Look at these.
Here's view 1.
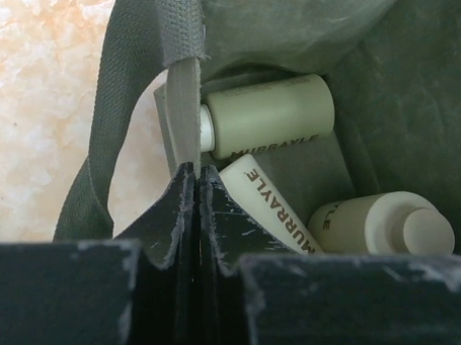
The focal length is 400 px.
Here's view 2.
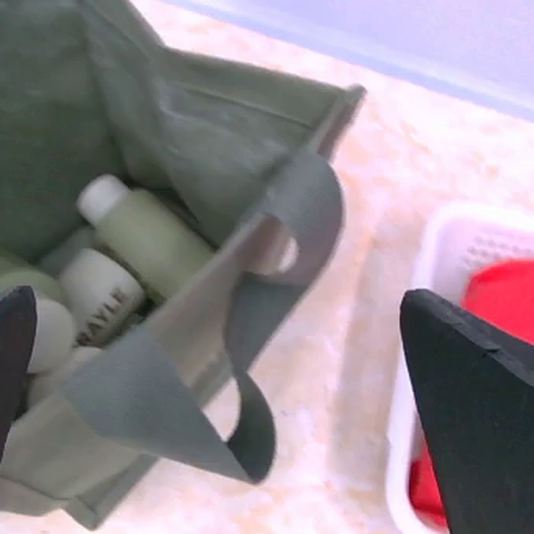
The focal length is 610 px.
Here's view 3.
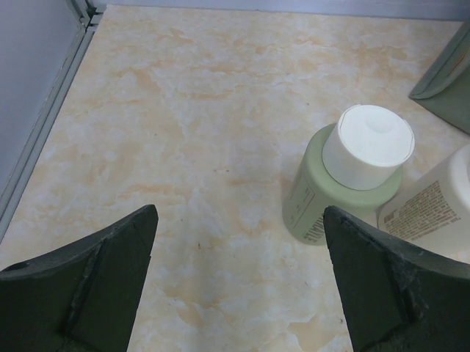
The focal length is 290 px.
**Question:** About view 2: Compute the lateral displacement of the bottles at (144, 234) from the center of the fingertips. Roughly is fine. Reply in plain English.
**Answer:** Measured left/right from the fingertips, the bottles at (144, 234) sits 7 cm left.

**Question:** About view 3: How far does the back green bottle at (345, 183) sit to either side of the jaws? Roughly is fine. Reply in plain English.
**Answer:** To be in line with the back green bottle at (345, 183), the fingertips should slide 7 cm right.

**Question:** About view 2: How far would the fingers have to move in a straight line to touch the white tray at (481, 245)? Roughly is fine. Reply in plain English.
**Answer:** From the fingertips, the distance to the white tray at (481, 245) comes to 42 cm.

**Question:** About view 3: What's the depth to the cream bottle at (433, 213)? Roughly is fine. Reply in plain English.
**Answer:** The cream bottle at (433, 213) sits 21 cm from the camera.

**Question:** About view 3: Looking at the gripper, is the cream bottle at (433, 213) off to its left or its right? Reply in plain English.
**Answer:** The cream bottle at (433, 213) lies to the gripper's right.

